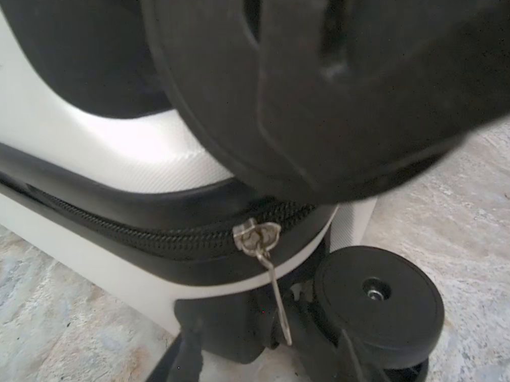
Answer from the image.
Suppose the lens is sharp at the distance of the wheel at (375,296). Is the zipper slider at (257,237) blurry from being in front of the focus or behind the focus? In front of the focus.
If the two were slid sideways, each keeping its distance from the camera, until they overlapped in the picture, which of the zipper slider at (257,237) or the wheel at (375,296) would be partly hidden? The wheel.
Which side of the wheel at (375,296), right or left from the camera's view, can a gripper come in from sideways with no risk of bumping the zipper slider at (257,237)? Right.
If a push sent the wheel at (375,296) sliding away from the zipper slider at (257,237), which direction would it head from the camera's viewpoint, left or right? Right.
